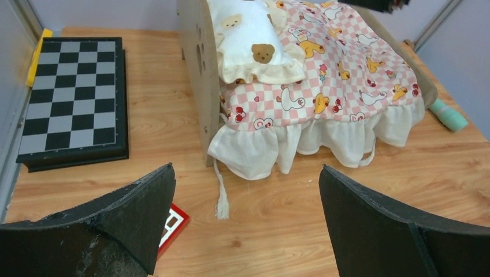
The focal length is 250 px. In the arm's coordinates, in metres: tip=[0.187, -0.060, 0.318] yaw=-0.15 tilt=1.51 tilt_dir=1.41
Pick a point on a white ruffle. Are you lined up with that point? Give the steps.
White ruffle: pixel (249, 151)
Spot straight below the gripper: (214, 261)
Error right in the picture ≈ 0.035 m
Error up in the picture ≈ 0.146 m
Picture right, in the arm's axes = (cos(yaw), sin(yaw)) = (cos(-0.15), sin(-0.15)) = (0.989, -0.149)
Picture up, in the arm's axes = (-sin(yaw), cos(yaw)) = (0.149, 0.989)
Move = error right × picture right + error up × picture up = 0.035 × (0.989, -0.149) + 0.146 × (0.149, 0.989) = (0.056, 0.139) m
New position = tip + move = (0.187, -0.060) + (0.056, 0.139) = (0.243, 0.079) m
Distance to move = √(0.056² + 0.139²) = 0.150 m
Lined up (within 0.02 m)? 0.150 ≥ 0.02, so no
